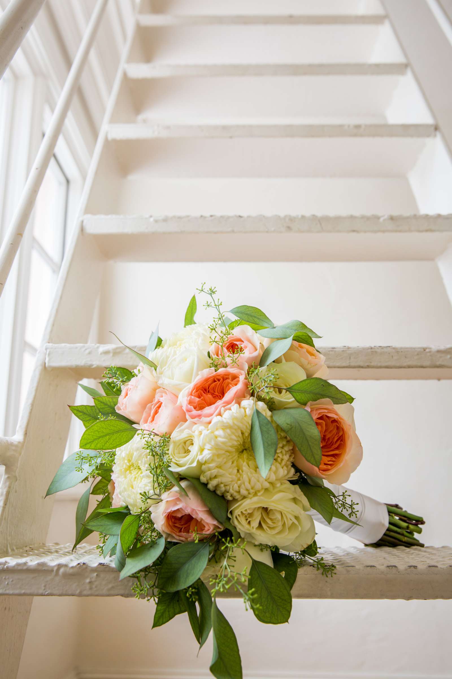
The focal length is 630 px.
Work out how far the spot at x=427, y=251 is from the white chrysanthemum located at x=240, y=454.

~0.61 metres

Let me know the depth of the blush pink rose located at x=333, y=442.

~0.74 metres

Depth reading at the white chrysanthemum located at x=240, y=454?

~0.71 metres

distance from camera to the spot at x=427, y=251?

~1.13 metres

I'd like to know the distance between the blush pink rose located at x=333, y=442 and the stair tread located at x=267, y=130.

~0.75 metres

